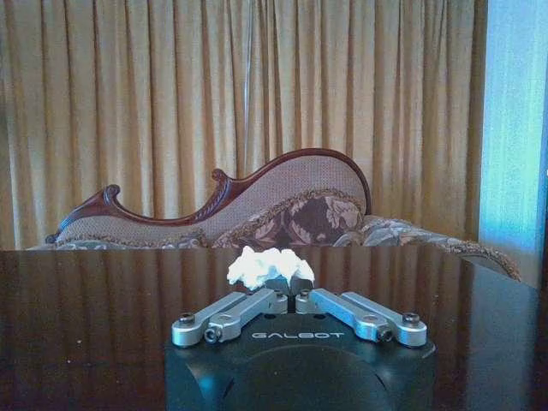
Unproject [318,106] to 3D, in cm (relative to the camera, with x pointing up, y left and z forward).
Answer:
(69.7, -33.8, 230.2)

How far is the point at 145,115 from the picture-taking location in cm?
221.5

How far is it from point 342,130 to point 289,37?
724mm

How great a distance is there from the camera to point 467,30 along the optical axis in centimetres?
227.7

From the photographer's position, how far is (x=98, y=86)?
2205mm

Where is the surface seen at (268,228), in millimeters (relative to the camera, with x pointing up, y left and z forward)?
(-92, 6, 1526)

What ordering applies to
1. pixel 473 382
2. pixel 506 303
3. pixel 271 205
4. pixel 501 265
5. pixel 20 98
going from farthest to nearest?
pixel 20 98
pixel 271 205
pixel 501 265
pixel 506 303
pixel 473 382

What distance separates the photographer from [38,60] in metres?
2.164

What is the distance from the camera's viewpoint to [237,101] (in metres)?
2.238

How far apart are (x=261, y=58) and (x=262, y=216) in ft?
4.055

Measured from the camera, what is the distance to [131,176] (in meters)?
2.255

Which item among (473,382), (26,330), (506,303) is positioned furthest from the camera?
(506,303)

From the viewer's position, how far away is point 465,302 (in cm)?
35.7

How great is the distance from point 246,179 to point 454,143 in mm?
1561

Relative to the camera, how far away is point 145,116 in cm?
221.5

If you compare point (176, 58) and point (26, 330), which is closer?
point (26, 330)

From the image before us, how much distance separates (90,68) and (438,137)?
2423 mm

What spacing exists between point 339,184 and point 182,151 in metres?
1.125

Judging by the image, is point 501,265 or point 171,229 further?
point 171,229

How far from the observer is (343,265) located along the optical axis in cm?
50.3

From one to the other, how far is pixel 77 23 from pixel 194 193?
52.30 inches

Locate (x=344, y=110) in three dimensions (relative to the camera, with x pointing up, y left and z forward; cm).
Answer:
(67.9, -51.9, 231.9)

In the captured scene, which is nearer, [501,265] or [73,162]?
[501,265]
